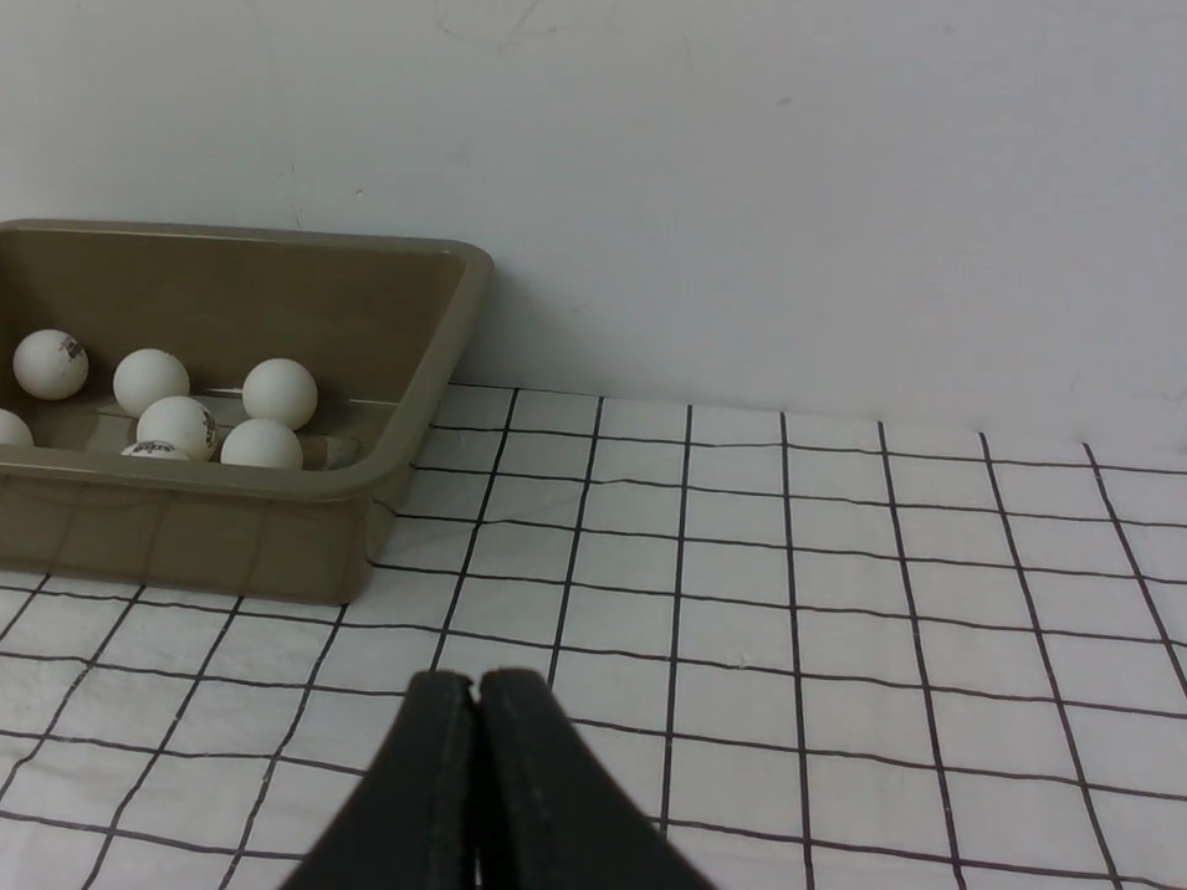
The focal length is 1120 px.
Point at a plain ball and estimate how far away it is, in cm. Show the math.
Position in the image: (280, 384)
Edge pixels: (246, 381), (316, 401)
Size in pixels = √((316 − 246)² + (401 − 381)²) = 73 px
True size ≈ 3.8 cm
Distance = focal length × true size ÷ size in pixels = 1120 × 3.8 ÷ 73 = 58.3 cm
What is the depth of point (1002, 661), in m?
0.454
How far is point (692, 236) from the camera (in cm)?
56.5
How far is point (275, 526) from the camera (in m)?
0.456
